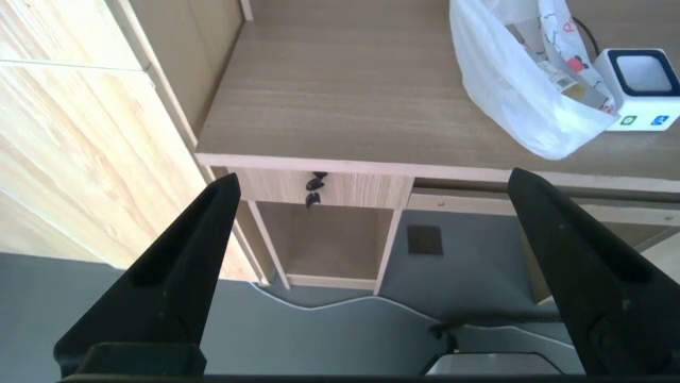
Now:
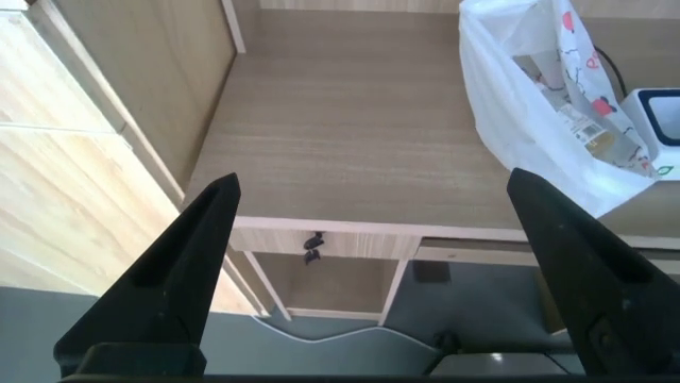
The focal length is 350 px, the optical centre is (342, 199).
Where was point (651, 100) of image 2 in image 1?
[619, 58]
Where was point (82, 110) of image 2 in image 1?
[114, 45]
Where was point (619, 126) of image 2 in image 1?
[590, 80]
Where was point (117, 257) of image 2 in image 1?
[129, 214]
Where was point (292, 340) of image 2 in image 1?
[291, 308]
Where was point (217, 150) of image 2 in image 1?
[227, 101]
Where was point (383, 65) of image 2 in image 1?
[379, 32]
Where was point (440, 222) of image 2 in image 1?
[429, 162]
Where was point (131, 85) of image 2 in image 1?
[156, 28]
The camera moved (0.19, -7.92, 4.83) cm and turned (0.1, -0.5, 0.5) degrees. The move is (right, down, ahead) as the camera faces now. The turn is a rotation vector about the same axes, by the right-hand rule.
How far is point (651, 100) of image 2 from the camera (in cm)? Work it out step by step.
Same point in image 1: (619, 58)
Lens distortion: small
Corrected for the turn = (619, 58) rotated by (-0.1, 0.5, -0.5) degrees = (623, 55)
Disparity in y = 55 - 100 = -45 px
Pixels from centre = 55 - 199 = -144 px
Depth = (focal length × move down - pixels from centre × move ahead) / disparity = (350 × (-7.92) - (-144) × 4.83) / (-45) = (-2772 - (-695.52)) / (-45) = -2076.48 / (-45) = 46.1 cm
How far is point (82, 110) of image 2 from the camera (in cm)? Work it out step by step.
Same point in image 1: (114, 45)
Lens distortion: small
Corrected for the turn = (114, 45) rotated by (-0.1, 0.5, -0.5) degrees = (117, 49)
Disparity in y = 49 - 110 = -61 px
Pixels from centre = 49 - 199 = -150 px
Depth = (focal length × move down - pixels from centre × move ahead) / disparity = (350 × (-7.92) - (-150) × 4.83) / (-61) = (-2772 - (-724.5)) / (-61) = -2047.5 / (-61) = 33.6 cm
